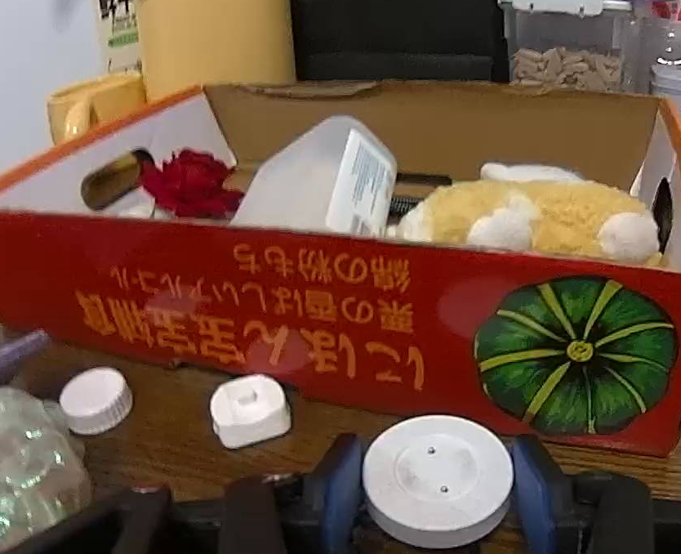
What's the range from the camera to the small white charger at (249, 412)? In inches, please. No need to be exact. 8 inches
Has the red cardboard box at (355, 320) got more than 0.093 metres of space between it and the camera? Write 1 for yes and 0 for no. 1
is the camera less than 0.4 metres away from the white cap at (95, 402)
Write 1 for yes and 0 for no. 1
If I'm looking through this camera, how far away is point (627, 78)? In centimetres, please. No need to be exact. 46 centimetres
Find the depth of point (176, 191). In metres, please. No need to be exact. 0.32 metres
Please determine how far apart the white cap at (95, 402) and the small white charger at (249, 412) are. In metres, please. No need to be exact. 0.06 metres
